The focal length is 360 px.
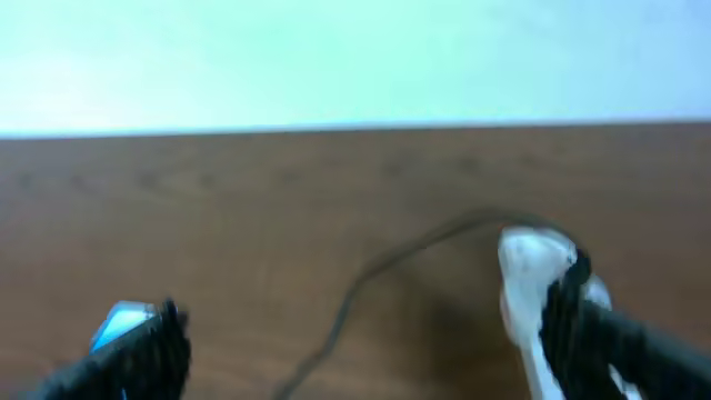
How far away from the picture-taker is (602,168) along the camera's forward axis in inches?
16.59

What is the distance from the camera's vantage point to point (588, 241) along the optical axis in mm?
353

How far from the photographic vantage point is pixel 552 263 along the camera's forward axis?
304mm

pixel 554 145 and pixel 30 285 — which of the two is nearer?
pixel 30 285

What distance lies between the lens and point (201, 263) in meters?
0.377

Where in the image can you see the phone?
(120, 322)

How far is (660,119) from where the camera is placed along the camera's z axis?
463 millimetres

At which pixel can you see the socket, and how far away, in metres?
[531,272], 0.297 metres

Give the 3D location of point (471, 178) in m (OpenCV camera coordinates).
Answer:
(0.142, -0.024, 0.429)

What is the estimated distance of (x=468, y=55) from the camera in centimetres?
43.1

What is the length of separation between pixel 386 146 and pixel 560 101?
0.758 ft

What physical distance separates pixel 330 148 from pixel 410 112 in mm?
120

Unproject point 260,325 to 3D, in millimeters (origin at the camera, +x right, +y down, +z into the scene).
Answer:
(-82, 114, 323)

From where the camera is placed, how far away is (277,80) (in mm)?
480

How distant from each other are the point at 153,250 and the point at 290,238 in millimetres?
153

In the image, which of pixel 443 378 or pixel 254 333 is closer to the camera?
pixel 443 378

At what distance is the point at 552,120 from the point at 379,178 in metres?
0.253

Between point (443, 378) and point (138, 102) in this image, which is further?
point (138, 102)

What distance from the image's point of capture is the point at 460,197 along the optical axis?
1.347ft
